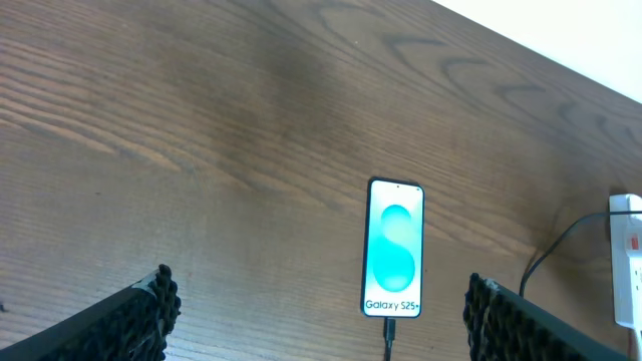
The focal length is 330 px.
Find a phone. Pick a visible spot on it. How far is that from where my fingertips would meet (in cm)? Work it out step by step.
Where the fingertips would meet: at (320, 296), depth ~ 9.5 cm
Phone: at (393, 247), depth ~ 38.6 cm
Ahead = object depth - fingertip depth = 38.6 - 9.5 = 29.1 cm
Right of the fingertips ~ 8.4 cm
Down from the fingertips ~ 4.5 cm
Distance = sqrt(ahead**2 + right**2 + down**2) = sqrt(29.1**2 + 8.4**2 + 4.5**2) = 30.6 cm
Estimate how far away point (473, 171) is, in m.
0.46
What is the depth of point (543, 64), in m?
0.55
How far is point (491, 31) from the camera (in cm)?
52.3
